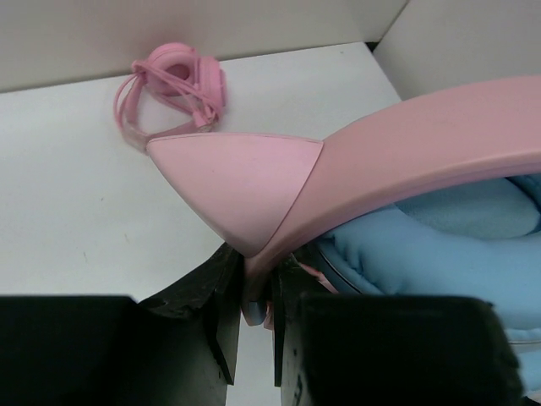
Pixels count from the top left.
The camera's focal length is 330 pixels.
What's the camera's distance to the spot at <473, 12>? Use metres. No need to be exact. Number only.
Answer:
0.69
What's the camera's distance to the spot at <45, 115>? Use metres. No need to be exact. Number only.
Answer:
0.57
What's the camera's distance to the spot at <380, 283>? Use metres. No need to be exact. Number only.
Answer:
0.09
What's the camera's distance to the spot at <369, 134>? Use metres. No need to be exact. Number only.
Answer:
0.08
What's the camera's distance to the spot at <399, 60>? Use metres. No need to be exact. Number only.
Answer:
0.88
